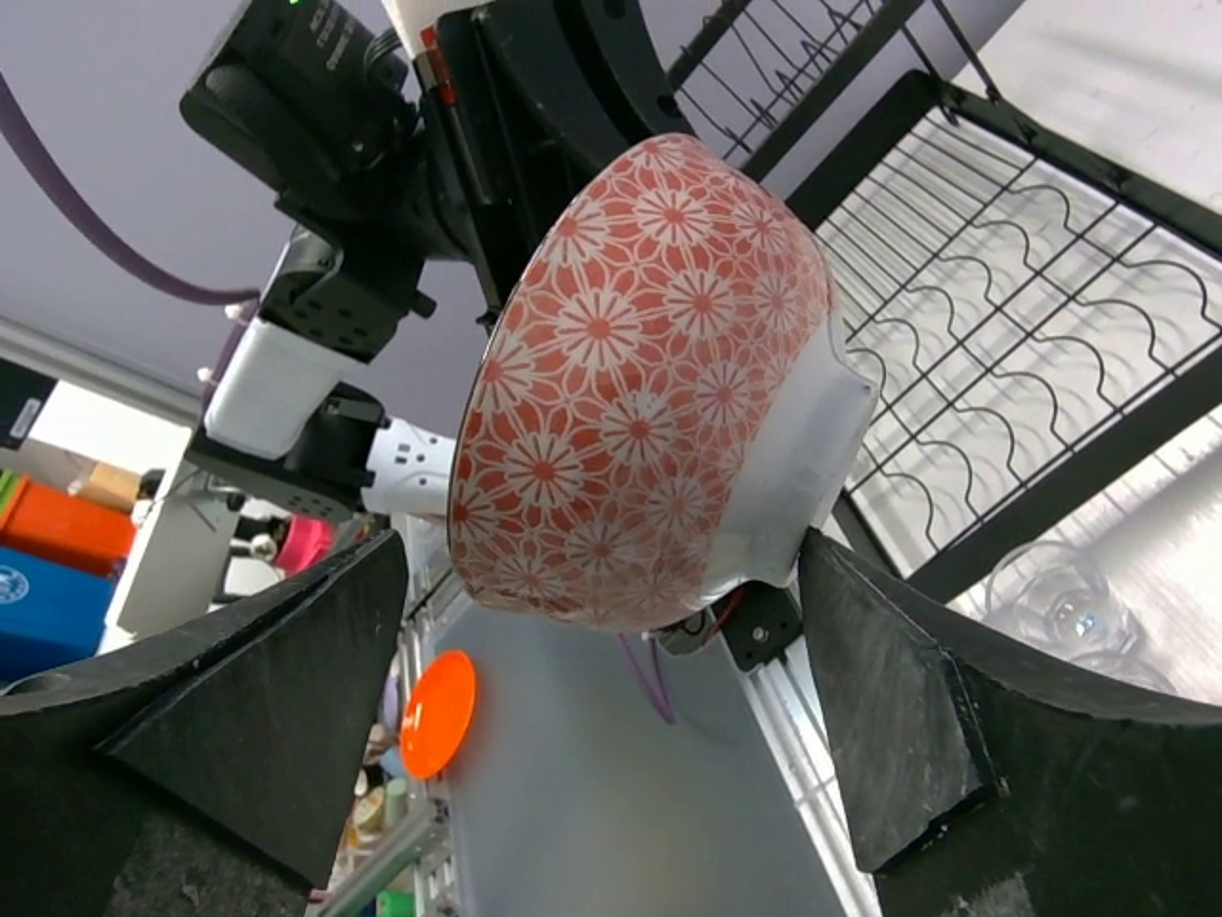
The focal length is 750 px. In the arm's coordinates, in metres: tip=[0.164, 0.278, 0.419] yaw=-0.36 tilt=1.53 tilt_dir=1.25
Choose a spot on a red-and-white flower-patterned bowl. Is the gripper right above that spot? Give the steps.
Red-and-white flower-patterned bowl: at (669, 411)
Going straight down, the gripper lands at: (1205, 822)
Offset right in the image ≈ 0.034 m (measured in the arm's xy plane; from this camera angle, the point appears left of the landing spot)
Offset up in the image ≈ 0.005 m
Image right, in the arm's axes = (cos(yaw), sin(yaw)) = (cos(-0.36), sin(-0.36)) = (0.936, -0.352)
Image up, in the arm's axes = (-sin(yaw), cos(yaw)) = (0.352, 0.936)
Move = offset right × image right + offset up × image up = 0.034 × (0.936, -0.352) + 0.005 × (0.352, 0.936) = (0.034, -0.007) m
Goal = tip + move = (0.164, 0.278) + (0.034, -0.007) = (0.198, 0.271) m
Length of the move = √(0.034² + (-0.007)²) = 0.035 m
Lined up (within 0.02 m)? 0.035 ≥ 0.02, so no
